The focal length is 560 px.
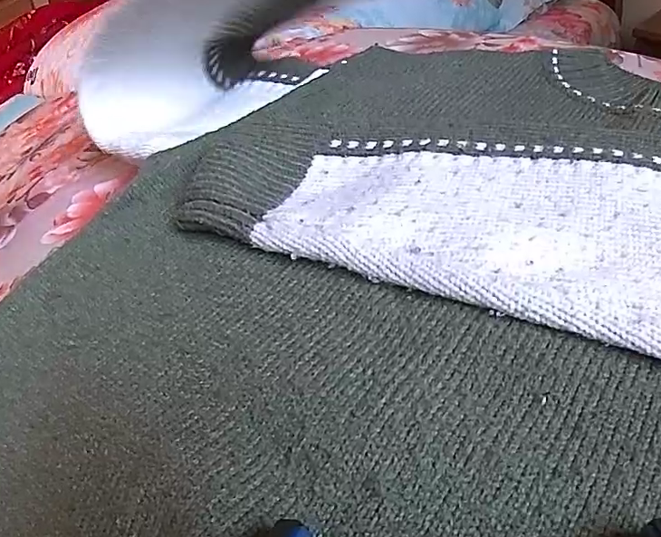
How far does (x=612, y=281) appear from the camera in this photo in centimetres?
14.9

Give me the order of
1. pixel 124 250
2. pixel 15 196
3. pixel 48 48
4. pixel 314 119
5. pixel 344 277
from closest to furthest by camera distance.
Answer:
pixel 344 277 → pixel 124 250 → pixel 314 119 → pixel 15 196 → pixel 48 48

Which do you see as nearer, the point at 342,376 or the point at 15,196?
the point at 342,376

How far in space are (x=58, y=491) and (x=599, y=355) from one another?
6.51 inches

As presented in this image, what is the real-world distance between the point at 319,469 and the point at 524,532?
5.3cm

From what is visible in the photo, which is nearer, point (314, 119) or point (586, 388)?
point (586, 388)

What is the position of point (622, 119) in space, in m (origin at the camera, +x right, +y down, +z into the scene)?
(0.140, -0.081, 0.245)

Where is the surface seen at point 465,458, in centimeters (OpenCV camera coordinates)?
(3.2, 4.5, 12.4)

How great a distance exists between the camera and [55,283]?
0.23 metres

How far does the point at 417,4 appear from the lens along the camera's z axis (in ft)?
3.14

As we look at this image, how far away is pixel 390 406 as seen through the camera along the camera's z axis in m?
0.14

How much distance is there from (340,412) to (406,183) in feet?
0.34

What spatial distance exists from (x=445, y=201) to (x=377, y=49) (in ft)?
0.67

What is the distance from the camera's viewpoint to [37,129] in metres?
0.53

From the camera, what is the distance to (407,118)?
0.27 m

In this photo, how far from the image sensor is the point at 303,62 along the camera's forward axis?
0.36 m

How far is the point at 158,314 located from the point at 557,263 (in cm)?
13.9

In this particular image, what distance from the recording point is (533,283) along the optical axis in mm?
153

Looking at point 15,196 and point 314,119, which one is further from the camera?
point 15,196

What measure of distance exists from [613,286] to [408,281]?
2.47 inches

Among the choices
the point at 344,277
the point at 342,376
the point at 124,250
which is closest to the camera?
the point at 342,376

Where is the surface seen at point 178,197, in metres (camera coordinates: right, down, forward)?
(-0.072, -0.034, 0.254)

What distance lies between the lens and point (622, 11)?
4.563 ft
